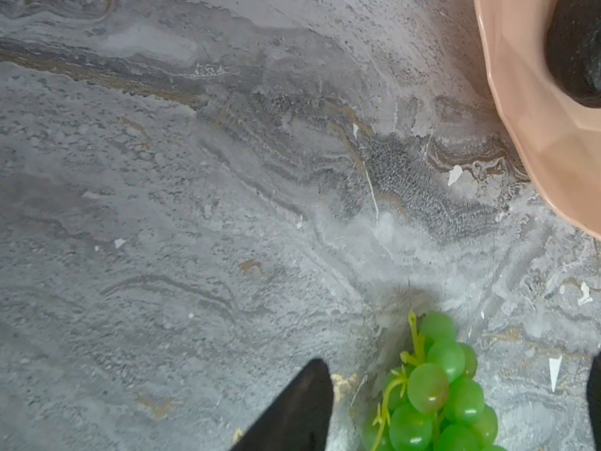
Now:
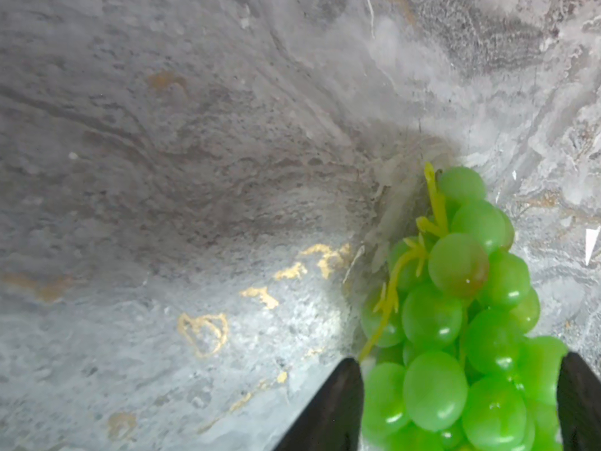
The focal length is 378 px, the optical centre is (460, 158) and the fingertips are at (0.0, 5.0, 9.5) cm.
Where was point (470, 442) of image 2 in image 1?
out of view
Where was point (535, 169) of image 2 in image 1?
[499, 309]
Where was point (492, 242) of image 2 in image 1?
[453, 369]
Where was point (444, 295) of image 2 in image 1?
[418, 412]
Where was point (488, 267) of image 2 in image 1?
[448, 389]
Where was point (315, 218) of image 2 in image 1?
[333, 354]
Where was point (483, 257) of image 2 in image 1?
[445, 381]
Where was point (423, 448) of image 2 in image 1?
out of view
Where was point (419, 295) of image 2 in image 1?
[401, 412]
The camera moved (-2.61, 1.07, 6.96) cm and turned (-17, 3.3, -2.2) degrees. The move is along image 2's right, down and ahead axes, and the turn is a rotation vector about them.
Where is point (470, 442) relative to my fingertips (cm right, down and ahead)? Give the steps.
Match in image 1: out of view, so can't triangulate
Estimated depth ~ 10.6 cm
Right of the camera ~ 0.3 cm
Down from the camera ~ 7.5 cm
From the fingertips = (right, down, depth) - fingertips = (0.3, 7.5, 10.6) - (0.0, 5.0, 9.5) = (0.3, 2.5, 1.1) cm
Between the fingers? no
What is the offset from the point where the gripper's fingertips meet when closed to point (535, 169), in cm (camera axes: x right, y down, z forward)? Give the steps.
Match in image 1: (499, 309)
Lens distortion: small
Corrected for the turn = (499, 309) rotated by (17, -3.3, 2.2) degrees = (472, 190)
Disparity in x = 472 - 535 = -63 px
Pixels from centre = 472 - 460 = 12 px
Depth = (focal length * move right - pixels from centre * move ahead) / disparity = (378 * (-2.61) - 12 * 6.96) / (-63) = (-986.58 - 83.52) / (-63) = -1070.1 / (-63) = 17.0 cm
Right of the camera = (x - centre x) * depth / focal length = (535 - 460) * 17.0 / 378 = 3.4 cm
Down from the camera = (y - centre y) * depth / focal length = (169 - 158) * 17.0 / 378 = 0.5 cm
From the fingertips = (right, down, depth) - fingertips = (3.4, 0.5, 17.0) - (0.0, 5.0, 9.5) = (3.4, -4.5, 7.5) cm
Between the fingers? no
